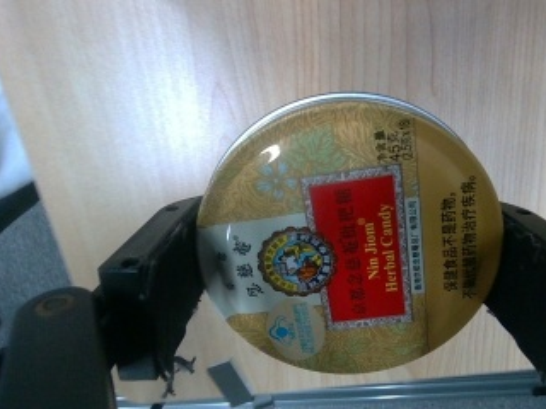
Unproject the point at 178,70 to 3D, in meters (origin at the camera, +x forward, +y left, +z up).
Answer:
(0.220, 0.054, 0.078)

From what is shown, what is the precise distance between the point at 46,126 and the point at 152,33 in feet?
0.292

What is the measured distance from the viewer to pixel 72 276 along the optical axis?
27.8cm

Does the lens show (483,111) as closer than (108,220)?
Yes

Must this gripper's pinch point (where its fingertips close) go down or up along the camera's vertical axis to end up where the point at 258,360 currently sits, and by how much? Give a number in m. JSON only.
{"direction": "down", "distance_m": 0.119}

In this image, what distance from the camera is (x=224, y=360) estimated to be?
302 mm

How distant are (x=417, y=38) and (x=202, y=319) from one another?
0.793ft

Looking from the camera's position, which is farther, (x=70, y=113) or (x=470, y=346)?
(x=470, y=346)

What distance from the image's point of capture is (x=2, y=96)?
0.249 meters

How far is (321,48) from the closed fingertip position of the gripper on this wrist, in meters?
0.138

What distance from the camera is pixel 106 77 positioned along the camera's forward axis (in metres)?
0.224

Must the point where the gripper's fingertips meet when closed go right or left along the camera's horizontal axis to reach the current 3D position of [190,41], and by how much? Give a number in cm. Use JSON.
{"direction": "left", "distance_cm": 6.4}

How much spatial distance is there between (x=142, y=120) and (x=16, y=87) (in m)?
0.074

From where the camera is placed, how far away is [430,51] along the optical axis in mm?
208

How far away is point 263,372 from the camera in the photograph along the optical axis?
1.002 ft

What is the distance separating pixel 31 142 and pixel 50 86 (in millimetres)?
39

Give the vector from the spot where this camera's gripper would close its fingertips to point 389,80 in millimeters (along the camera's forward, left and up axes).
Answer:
(103, -51, 80)

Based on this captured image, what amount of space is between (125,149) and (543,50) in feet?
0.848

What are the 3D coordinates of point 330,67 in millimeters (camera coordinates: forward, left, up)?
(214, -34, 80)

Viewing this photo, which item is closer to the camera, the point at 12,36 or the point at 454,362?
the point at 12,36

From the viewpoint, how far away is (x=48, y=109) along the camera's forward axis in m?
0.233

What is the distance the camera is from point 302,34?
209 millimetres

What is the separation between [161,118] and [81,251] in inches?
4.50

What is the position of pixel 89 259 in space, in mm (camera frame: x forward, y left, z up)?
(272, 128, -39)

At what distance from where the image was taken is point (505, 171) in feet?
0.758
